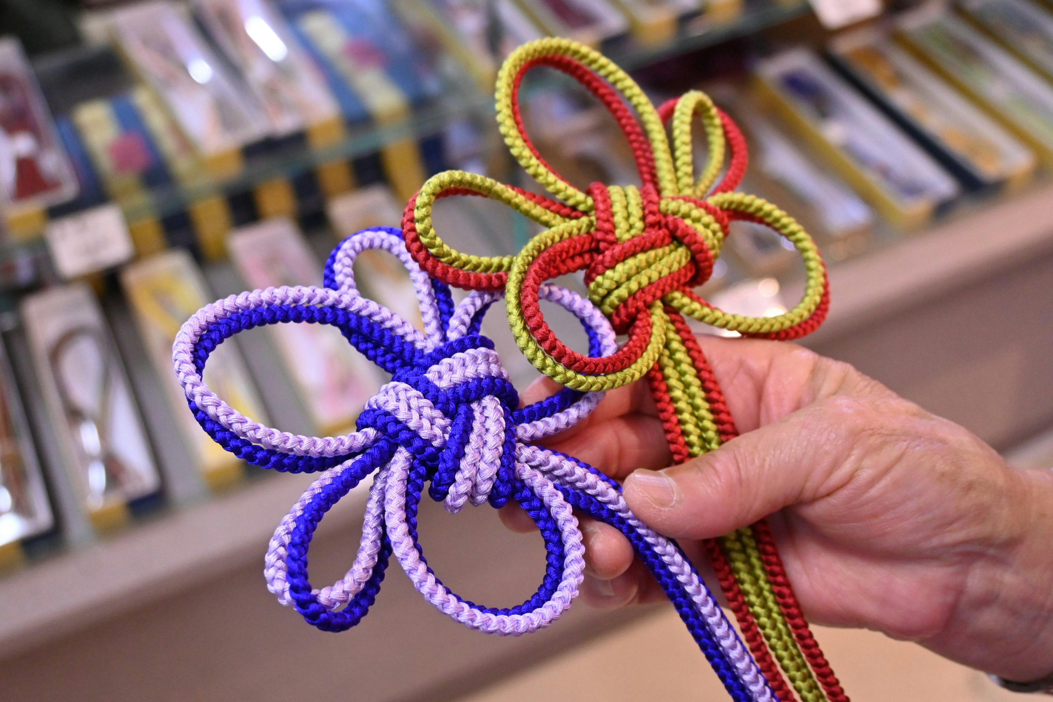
Q: Planning a pinch grasp on the price tag at (88, 241): how wide is it?
A: 0.049 metres.
Q: Grasp planning: width of the packaged product in plastic at (88, 403)?
A: 0.054 metres.
Q: what is distance between the packaged product in plastic at (88, 403) and the price tag at (88, 241)
A: 0.101 metres.
